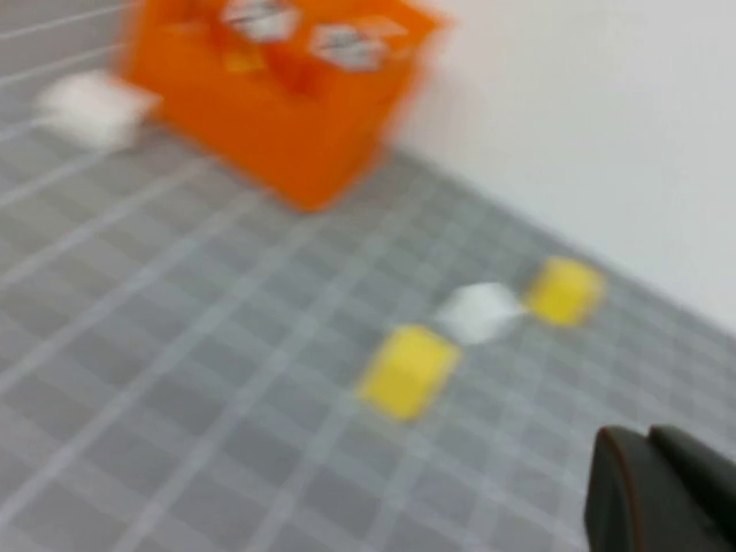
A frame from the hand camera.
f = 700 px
Camera-to-yellow cubes at (409, 369) range? Roughly is fine. (Use "n/a" if it's out of view.) Answer: around 40 centimeters
From the camera, how far is the spot at pixel (454, 311)? Roughly is fine. Answer: around 50 centimeters
